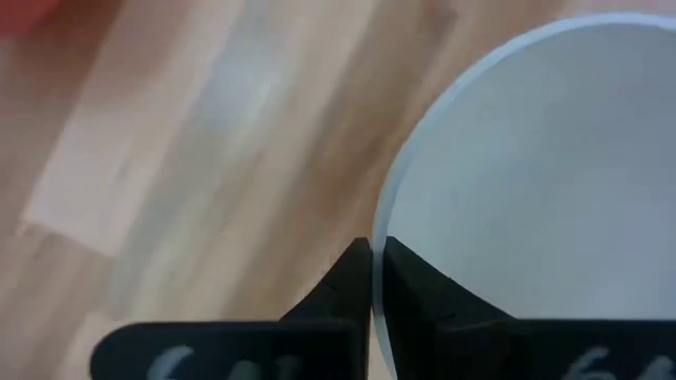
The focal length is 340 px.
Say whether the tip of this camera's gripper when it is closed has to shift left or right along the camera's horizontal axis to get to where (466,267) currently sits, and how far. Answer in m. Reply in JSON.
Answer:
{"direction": "right", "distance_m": 0.036}

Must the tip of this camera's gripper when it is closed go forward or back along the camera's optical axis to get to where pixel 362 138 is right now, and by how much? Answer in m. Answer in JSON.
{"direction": "forward", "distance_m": 0.061}

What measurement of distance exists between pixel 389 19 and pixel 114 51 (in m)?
0.13

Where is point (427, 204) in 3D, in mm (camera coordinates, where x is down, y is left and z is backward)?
(4, -29, -115)

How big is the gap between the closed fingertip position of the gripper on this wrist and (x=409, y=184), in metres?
0.03

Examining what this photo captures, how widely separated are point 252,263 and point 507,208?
121 mm

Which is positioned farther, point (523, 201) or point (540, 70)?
point (523, 201)

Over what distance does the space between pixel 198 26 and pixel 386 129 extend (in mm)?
99

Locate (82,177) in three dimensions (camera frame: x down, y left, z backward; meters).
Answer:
(-0.007, 0.121, -0.158)

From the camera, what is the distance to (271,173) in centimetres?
16.8

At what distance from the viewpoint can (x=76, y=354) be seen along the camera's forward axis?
17.2cm

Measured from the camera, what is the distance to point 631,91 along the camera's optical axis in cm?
11.2

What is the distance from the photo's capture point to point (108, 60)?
5.96 inches

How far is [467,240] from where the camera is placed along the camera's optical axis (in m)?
0.12

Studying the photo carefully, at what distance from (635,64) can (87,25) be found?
21.1 centimetres

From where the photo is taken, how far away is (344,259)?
0.289 feet

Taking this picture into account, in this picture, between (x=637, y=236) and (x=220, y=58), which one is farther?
(x=220, y=58)

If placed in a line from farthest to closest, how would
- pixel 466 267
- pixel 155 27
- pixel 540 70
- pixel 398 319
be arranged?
1. pixel 155 27
2. pixel 466 267
3. pixel 540 70
4. pixel 398 319

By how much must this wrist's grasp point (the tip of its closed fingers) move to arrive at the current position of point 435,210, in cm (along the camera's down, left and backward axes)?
(-1.3, -2.2, -0.7)

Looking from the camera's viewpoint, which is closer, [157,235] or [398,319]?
[398,319]

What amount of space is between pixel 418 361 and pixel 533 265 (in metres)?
0.09

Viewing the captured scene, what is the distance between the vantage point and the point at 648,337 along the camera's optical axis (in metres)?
0.04

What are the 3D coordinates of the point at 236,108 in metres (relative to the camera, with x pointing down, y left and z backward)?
(-0.040, 0.050, -0.161)

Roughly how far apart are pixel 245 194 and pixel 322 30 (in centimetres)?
8.7

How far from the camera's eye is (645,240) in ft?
0.43

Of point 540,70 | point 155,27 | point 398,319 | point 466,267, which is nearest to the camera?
point 398,319

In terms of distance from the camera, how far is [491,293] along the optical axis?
5.10 inches
